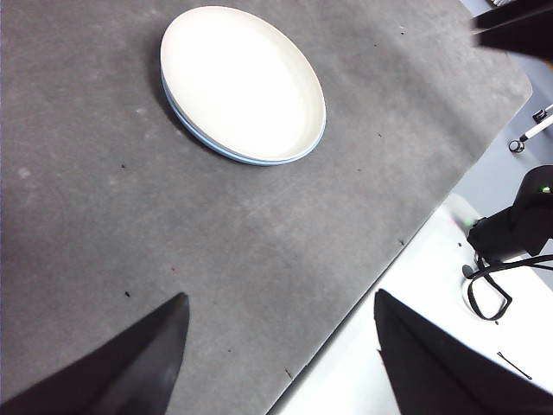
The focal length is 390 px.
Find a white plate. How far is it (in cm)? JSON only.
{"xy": [241, 81], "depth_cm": 49.1}
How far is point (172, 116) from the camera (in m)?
0.428
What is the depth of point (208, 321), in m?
0.352
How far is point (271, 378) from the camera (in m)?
0.355
